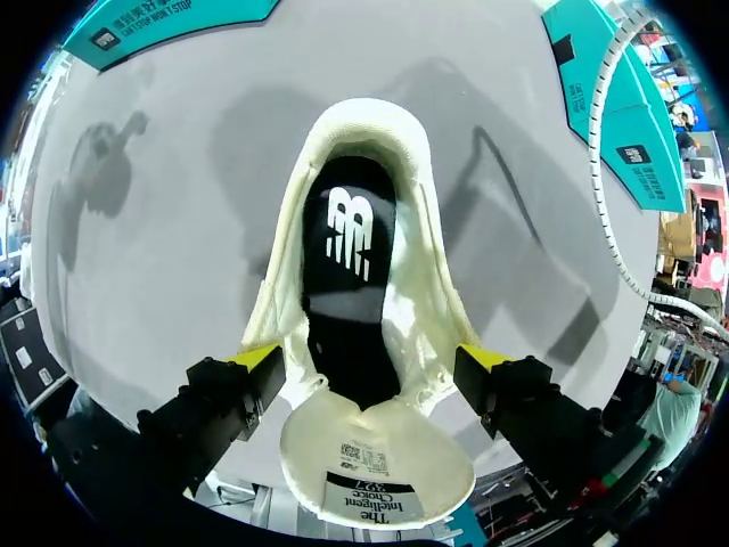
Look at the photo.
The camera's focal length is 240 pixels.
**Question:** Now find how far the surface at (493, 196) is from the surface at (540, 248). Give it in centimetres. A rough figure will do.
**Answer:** 9 cm

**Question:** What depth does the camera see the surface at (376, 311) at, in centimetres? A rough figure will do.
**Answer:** 16 cm

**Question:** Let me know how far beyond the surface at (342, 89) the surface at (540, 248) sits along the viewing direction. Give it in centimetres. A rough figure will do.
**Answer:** 5 cm

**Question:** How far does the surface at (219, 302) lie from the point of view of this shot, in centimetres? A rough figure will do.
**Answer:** 18 cm

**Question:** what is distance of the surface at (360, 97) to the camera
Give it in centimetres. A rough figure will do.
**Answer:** 17 cm

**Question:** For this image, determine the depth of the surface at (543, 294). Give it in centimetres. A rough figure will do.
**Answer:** 23 cm

